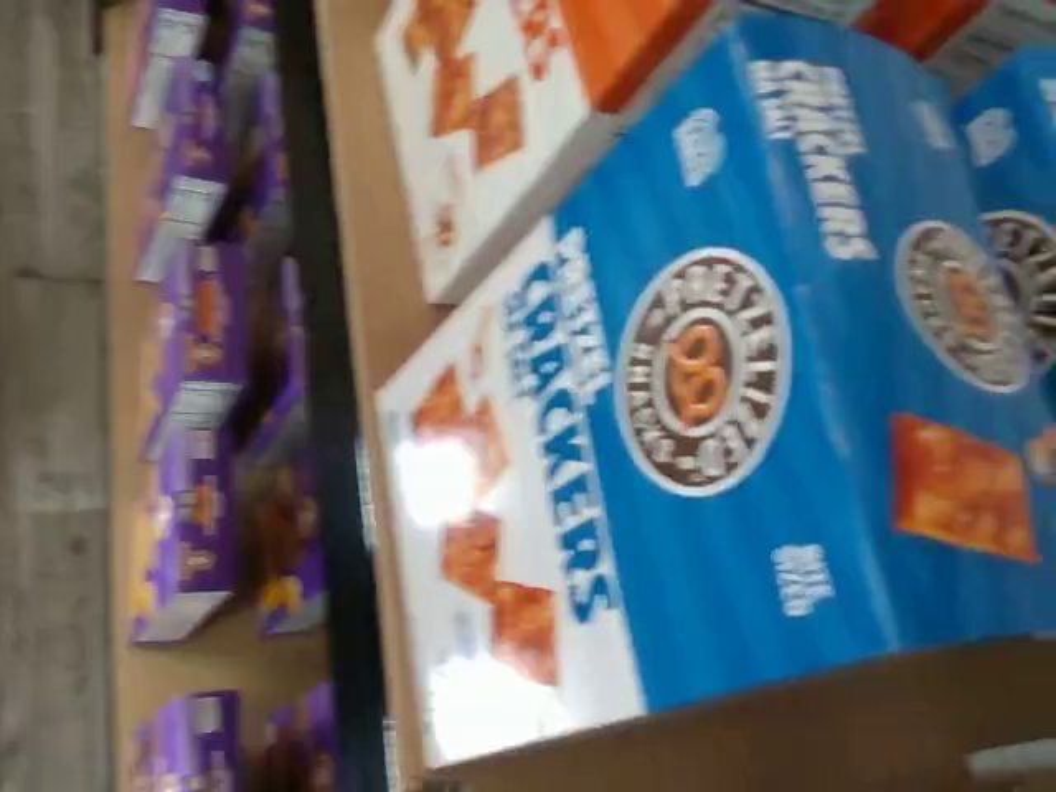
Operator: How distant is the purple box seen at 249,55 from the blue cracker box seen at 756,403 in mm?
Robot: 944 mm
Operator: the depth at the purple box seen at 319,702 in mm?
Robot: 823 mm
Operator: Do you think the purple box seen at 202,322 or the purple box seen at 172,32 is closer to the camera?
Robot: the purple box seen at 202,322
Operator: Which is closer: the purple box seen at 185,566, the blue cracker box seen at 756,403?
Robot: the blue cracker box
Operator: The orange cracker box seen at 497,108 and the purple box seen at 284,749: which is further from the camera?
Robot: the purple box
